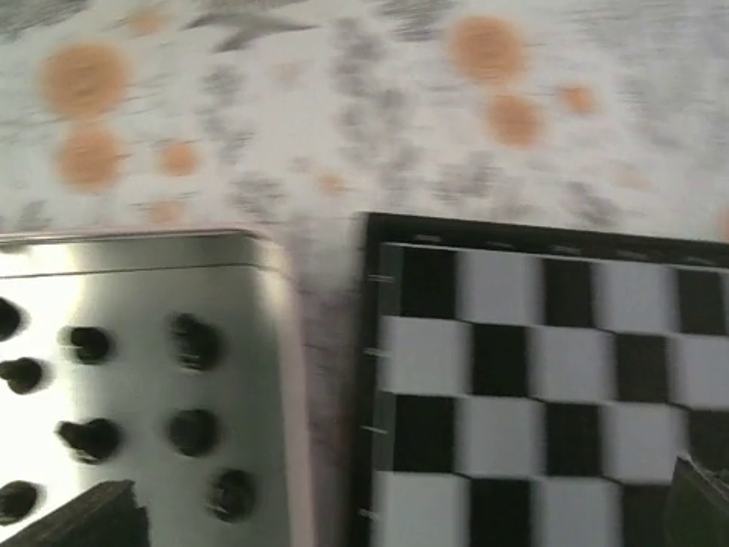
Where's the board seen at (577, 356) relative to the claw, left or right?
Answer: right
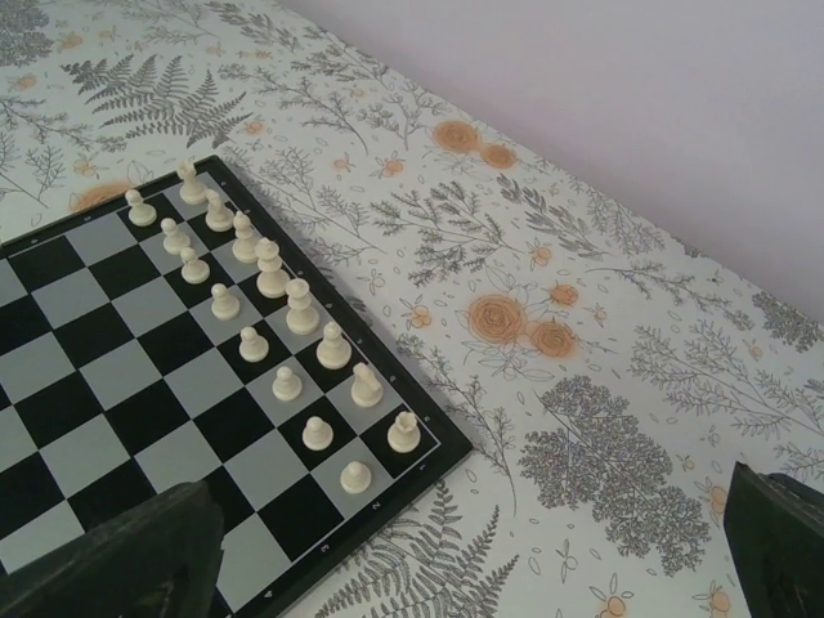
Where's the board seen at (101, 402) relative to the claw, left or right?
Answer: left
